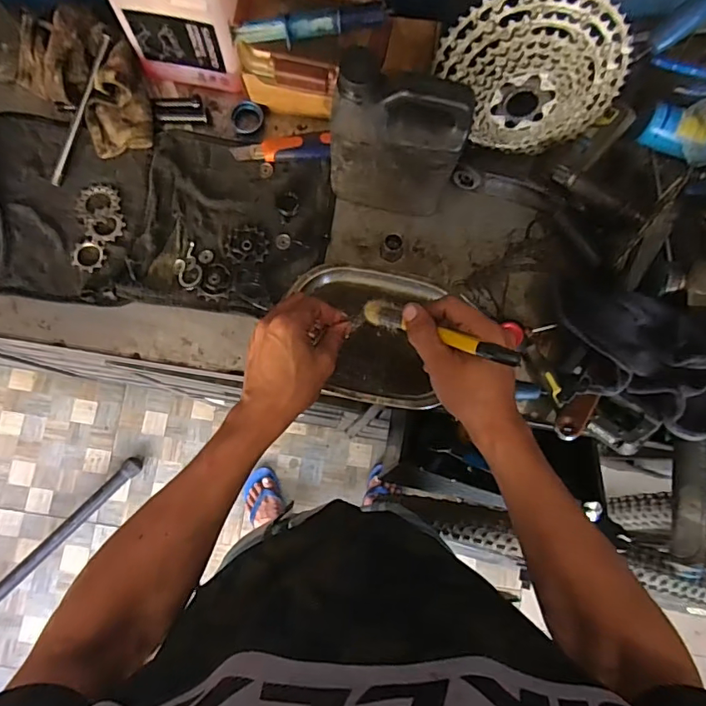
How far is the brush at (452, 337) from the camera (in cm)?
43.6
